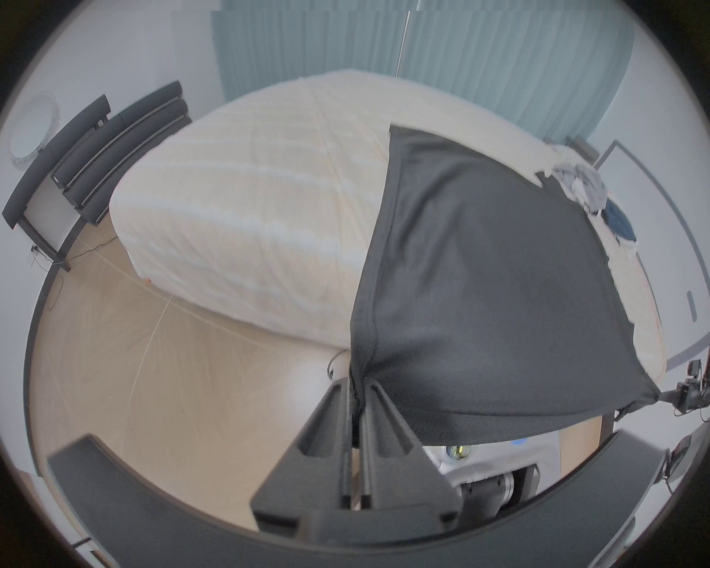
### Is distance camera to the point at (409, 179) smaller than 0.37 m?
yep

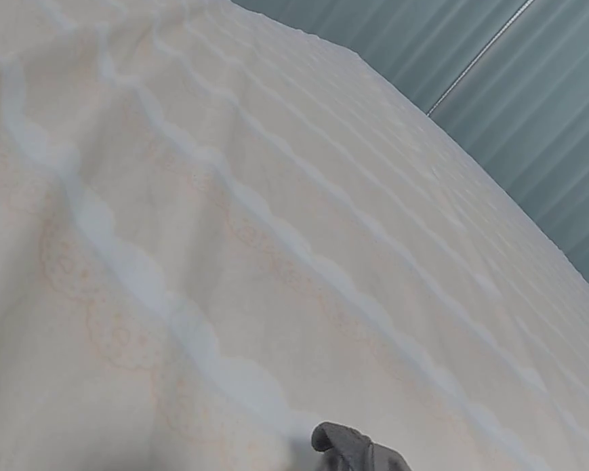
### Is distance camera to the point at (465, 148) smaller than 3 m?
yep

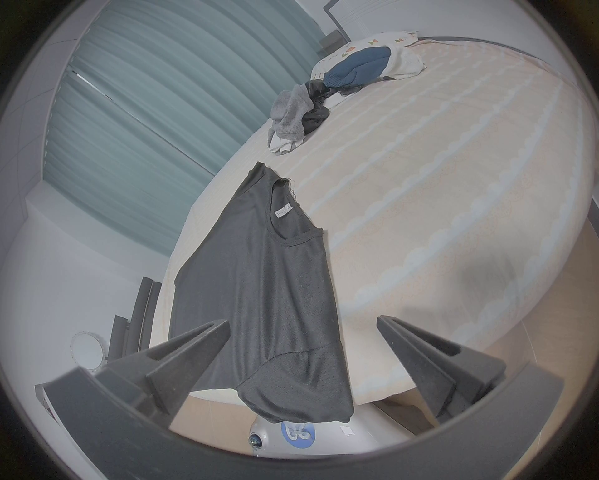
### Is distance camera to the point at (193, 208) smaller than 0.53 m?
nope

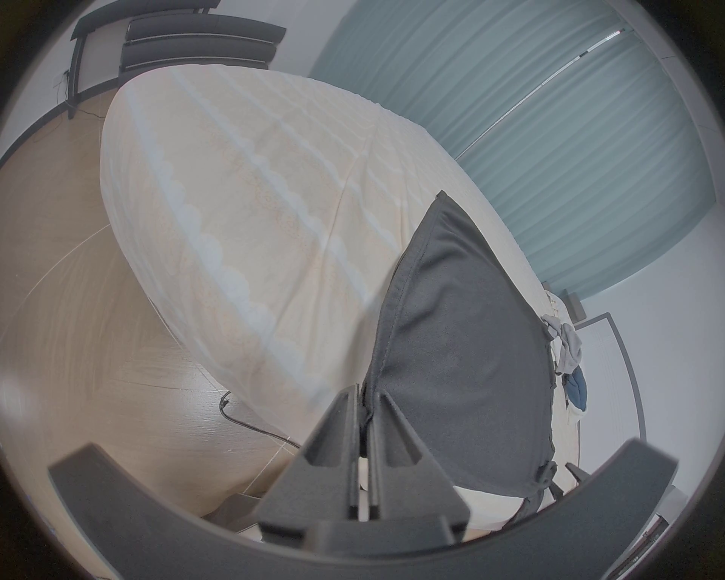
### Is distance camera to the point at (189, 342) smaller than 0.24 m?
yep

